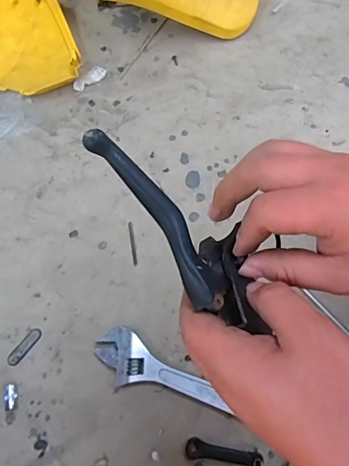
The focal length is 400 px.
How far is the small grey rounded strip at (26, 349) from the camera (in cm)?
73.9
